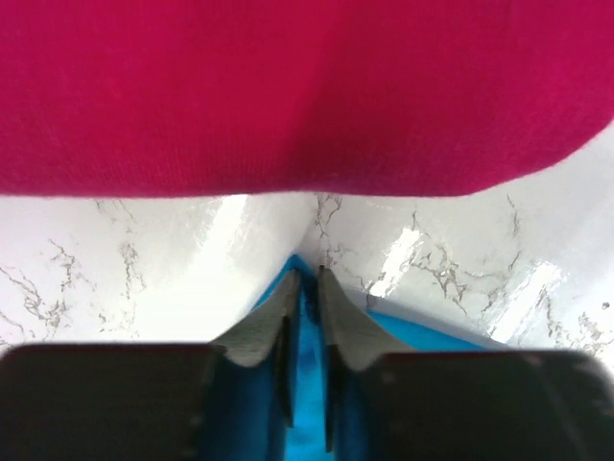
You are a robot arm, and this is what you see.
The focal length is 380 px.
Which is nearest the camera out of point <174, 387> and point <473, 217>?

In this photo, of point <174, 387> and point <473, 217>, the one closer to the camera is point <174, 387>.

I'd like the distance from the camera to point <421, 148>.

Judging by eye, point <421, 148> is 2.4 inches from the camera.

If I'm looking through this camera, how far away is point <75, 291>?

Point <75, 291> lies at roughly 6.3 inches from the camera.

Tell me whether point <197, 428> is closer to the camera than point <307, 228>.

yes

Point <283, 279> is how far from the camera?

The range from the camera to point <283, 279> is 5.1 inches.

